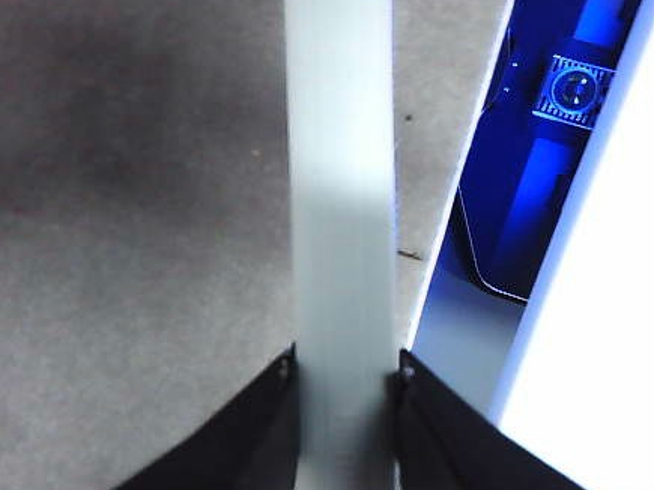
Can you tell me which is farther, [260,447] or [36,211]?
[36,211]

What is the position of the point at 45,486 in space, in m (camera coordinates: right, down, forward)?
(-0.109, 0.094, 0.271)

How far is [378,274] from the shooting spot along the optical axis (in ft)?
0.369

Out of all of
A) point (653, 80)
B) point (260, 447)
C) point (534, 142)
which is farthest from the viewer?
point (534, 142)

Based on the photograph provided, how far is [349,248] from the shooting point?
112 mm

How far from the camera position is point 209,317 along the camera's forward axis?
251 millimetres

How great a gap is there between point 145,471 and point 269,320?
160 millimetres

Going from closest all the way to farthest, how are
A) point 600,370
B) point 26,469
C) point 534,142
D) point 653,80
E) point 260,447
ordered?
point 260,447 < point 653,80 < point 600,370 < point 26,469 < point 534,142

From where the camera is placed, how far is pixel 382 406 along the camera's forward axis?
0.383 feet

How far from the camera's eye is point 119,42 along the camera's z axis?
23.6 cm

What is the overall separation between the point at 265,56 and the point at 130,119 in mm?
53

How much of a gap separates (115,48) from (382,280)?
6.51 inches

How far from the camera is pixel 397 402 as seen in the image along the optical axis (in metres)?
0.119

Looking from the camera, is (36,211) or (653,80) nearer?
(653,80)

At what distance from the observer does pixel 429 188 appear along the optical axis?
23.4 cm

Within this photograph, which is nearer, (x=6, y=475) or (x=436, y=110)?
(x=436, y=110)

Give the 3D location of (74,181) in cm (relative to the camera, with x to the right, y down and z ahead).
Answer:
(-9.0, -2.3, 24.7)

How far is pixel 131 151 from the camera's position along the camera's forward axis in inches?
9.54

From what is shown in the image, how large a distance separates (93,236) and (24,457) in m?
0.093

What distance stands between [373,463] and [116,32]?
18.0 centimetres

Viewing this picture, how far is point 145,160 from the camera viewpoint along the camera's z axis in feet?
0.795

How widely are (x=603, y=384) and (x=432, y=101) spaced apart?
0.120 metres

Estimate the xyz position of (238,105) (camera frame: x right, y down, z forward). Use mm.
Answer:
(-30, -48, 235)
